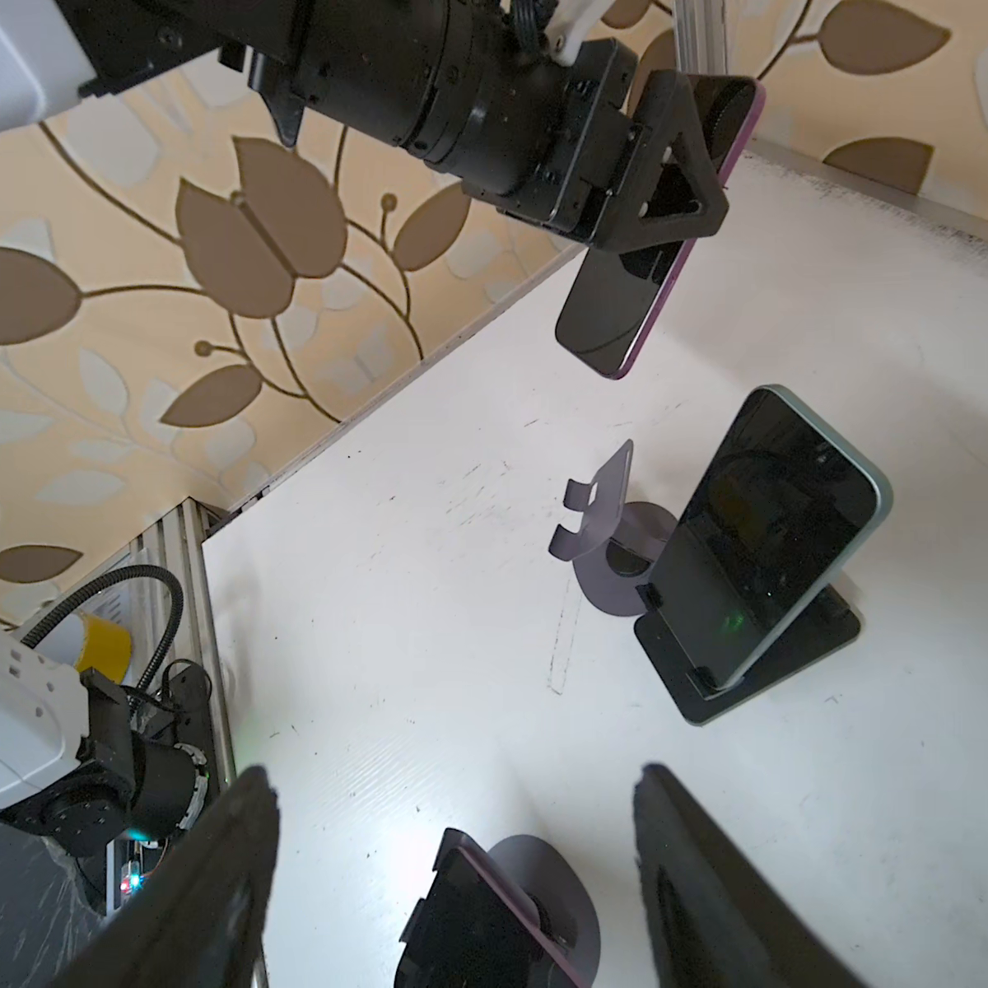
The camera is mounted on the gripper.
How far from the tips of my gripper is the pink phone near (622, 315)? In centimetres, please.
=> 25.6 centimetres
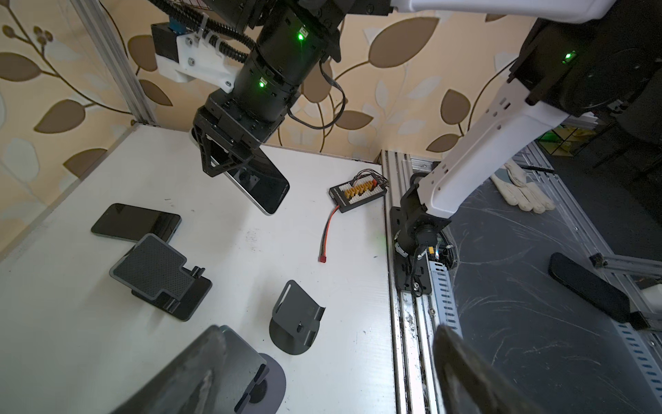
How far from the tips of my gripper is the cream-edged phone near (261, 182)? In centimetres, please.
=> 26.2 centimetres
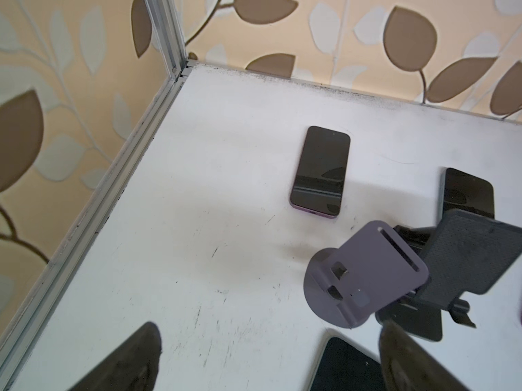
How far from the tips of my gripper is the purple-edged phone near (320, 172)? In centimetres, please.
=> 27.0 centimetres
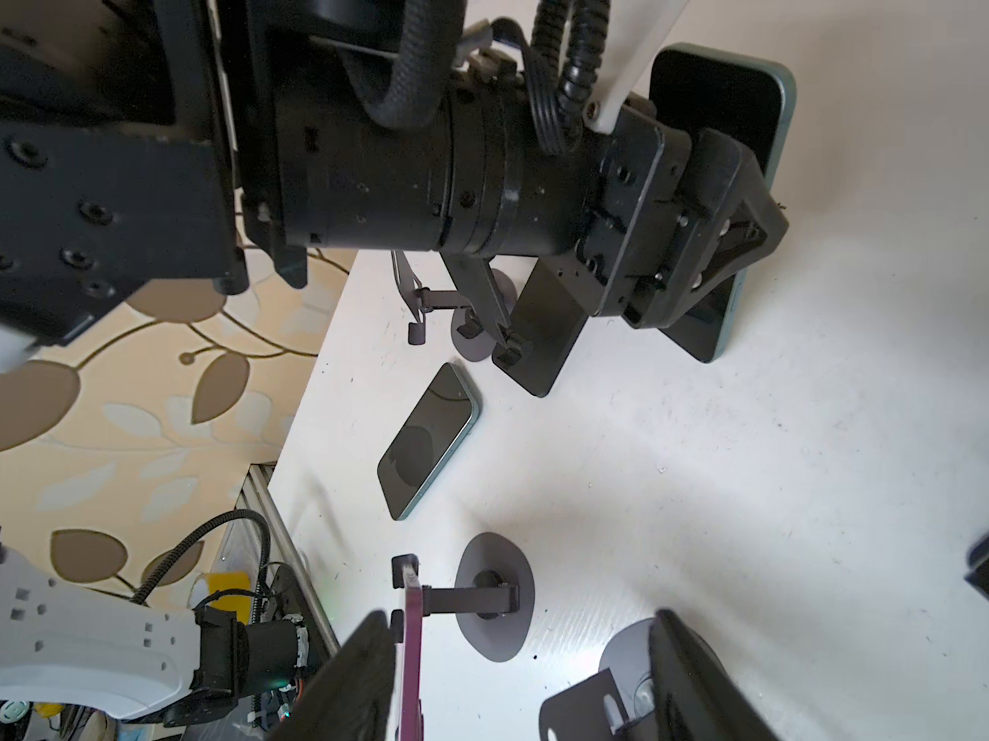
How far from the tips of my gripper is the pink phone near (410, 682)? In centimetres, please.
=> 12.3 centimetres
